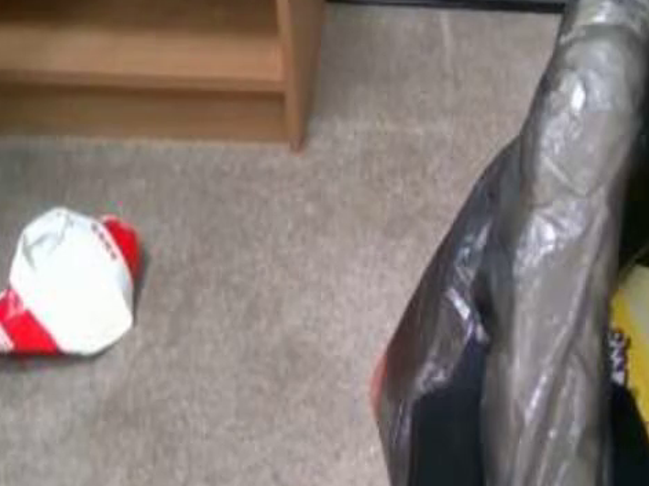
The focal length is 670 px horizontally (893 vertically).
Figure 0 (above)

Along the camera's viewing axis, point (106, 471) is 0.506 m out.
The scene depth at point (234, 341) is 0.584 m.
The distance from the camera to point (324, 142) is 0.775 m.
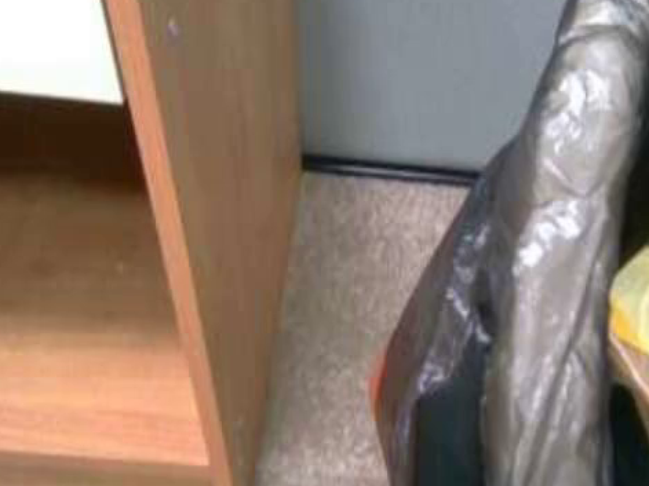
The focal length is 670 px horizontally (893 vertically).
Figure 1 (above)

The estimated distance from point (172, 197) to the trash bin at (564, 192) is 0.202 m.
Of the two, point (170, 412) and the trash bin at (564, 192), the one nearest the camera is the trash bin at (564, 192).
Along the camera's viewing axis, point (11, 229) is 0.513 m out.
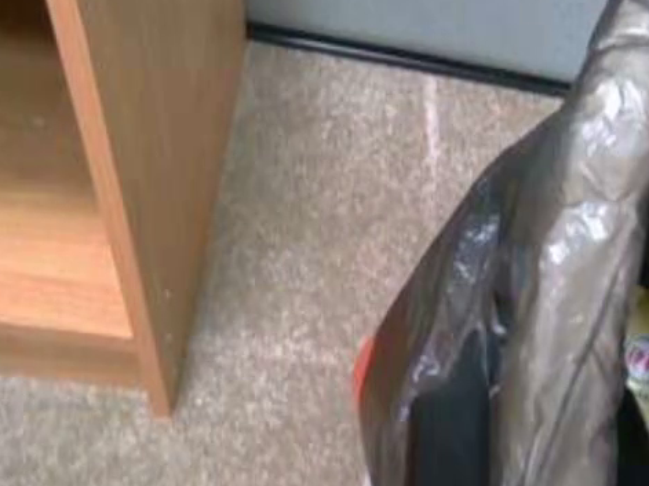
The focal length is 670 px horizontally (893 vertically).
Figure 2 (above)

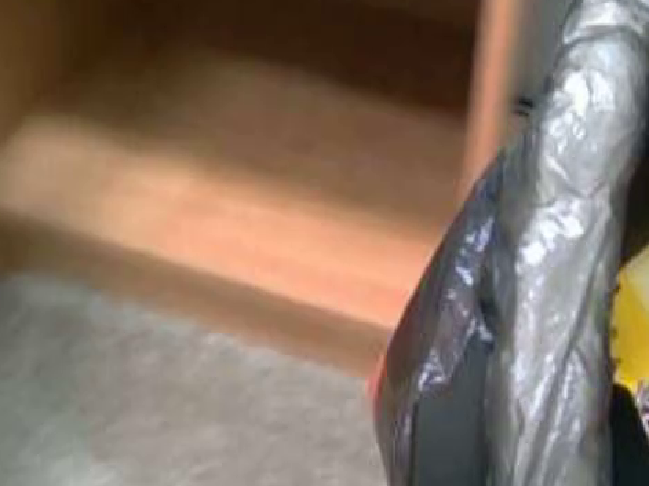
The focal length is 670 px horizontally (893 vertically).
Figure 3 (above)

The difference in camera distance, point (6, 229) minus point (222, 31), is -0.100 m.
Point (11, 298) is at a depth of 0.513 m.
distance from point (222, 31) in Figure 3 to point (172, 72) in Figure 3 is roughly 0.057 m
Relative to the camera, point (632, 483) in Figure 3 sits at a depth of 0.103 m.
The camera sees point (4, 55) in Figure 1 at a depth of 0.228 m.
